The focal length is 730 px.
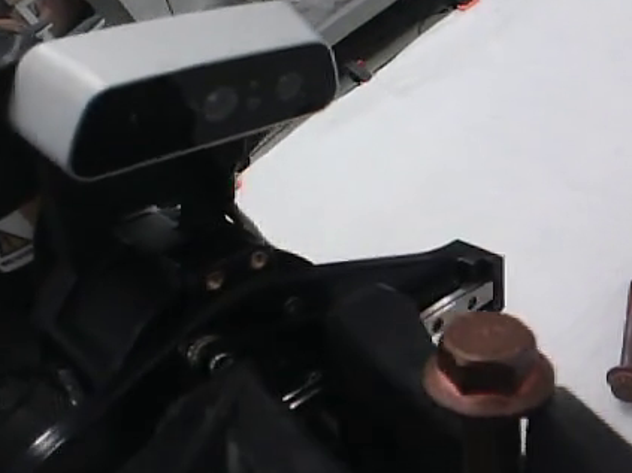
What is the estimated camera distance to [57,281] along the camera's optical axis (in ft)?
0.57

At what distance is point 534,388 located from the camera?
0.311 feet

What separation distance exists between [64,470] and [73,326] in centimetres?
3.6

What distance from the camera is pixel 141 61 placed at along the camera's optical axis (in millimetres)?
141

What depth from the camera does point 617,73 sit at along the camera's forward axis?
0.51 meters

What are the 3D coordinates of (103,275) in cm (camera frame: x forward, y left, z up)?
(16.9, 4.7, -0.9)

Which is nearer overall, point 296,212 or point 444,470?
point 444,470

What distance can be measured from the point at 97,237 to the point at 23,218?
0.03 meters

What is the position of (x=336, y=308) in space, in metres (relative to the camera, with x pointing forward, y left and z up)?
(0.150, -0.004, -0.015)

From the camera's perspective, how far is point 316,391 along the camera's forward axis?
0.488 feet

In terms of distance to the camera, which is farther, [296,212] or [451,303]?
[296,212]

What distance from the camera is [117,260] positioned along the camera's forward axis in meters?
0.17

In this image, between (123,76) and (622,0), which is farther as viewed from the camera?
(622,0)

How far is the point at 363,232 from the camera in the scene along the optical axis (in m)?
0.55

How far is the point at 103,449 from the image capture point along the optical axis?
0.476 ft

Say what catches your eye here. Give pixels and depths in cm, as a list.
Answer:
- loose copper bolt (629, 340): 34.6 cm

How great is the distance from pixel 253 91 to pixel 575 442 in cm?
9.3

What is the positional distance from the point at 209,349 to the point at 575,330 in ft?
0.92
